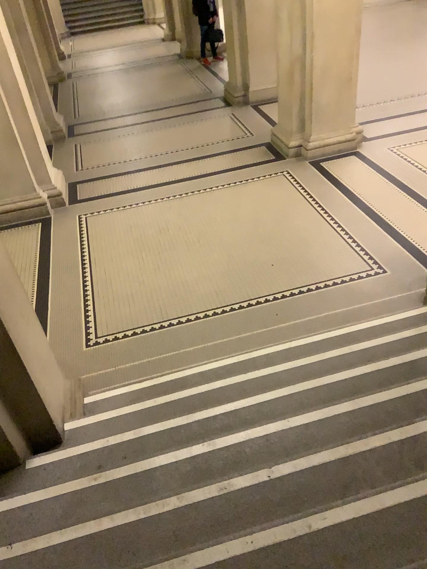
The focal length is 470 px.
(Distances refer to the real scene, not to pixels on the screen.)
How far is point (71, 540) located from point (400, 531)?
1.24 m

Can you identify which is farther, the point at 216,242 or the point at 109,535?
the point at 216,242

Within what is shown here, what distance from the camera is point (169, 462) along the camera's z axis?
2.28 meters

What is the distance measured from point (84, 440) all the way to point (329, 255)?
2.88 meters

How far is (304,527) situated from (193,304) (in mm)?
2688

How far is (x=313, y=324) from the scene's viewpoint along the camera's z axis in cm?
380

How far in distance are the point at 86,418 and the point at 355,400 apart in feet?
5.37

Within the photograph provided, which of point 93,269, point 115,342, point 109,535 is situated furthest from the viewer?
point 93,269

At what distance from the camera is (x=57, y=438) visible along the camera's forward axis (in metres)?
2.74

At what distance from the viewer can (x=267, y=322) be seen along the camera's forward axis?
12.9 ft

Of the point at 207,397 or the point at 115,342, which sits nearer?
the point at 207,397

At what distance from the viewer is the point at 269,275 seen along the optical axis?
14.5 feet

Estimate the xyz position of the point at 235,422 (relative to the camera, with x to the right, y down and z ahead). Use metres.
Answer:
(0.13, 0.79, 2.57)

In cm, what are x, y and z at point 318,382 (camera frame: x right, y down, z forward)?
(63, 62, 281)

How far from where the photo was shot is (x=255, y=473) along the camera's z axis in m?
2.03

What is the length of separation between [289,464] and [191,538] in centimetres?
51

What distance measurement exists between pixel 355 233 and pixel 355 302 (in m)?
1.05

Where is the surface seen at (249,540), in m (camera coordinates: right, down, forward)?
(0.13, 0.90, 1.62)

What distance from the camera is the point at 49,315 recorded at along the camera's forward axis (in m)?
4.32

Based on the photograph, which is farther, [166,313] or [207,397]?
[166,313]

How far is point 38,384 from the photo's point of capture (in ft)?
8.26

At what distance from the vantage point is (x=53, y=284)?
4.66 metres

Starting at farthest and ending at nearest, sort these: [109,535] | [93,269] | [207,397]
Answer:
1. [93,269]
2. [207,397]
3. [109,535]
